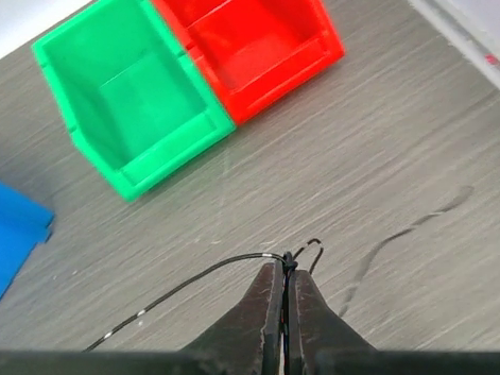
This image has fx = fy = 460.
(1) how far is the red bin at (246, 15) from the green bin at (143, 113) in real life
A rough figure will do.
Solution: 0.15 m
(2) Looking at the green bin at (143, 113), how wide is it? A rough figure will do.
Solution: 0.12 m
